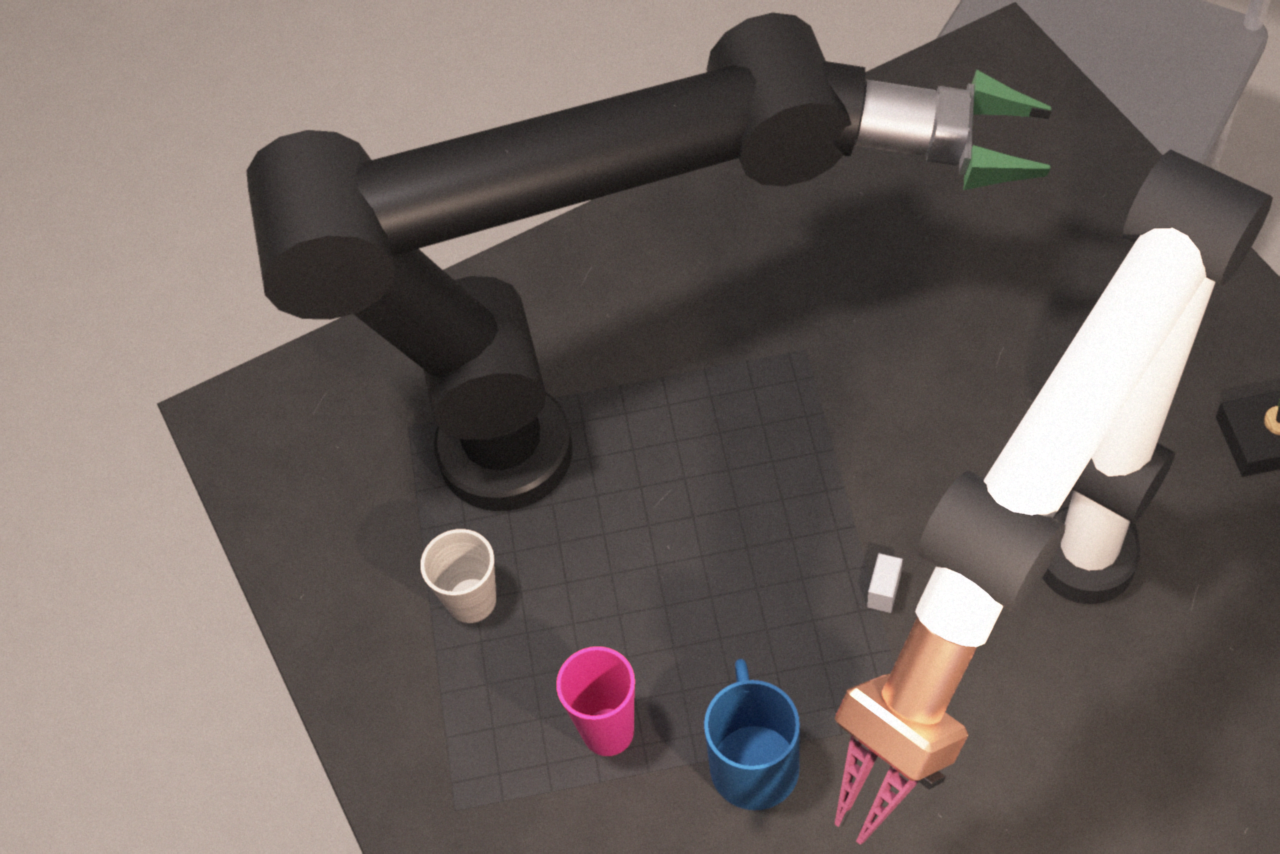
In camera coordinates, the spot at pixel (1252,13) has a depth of 2.51 m.
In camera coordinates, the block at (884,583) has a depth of 1.57 m.
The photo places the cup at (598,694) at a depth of 1.53 m.
